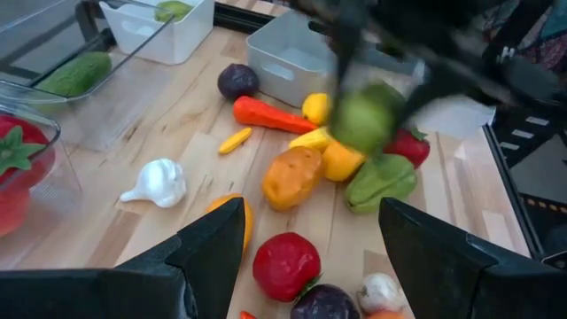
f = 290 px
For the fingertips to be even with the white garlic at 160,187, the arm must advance 18 cm.
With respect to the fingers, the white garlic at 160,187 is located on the left.
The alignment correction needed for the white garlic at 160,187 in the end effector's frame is 15 cm to the left and 8 cm down.
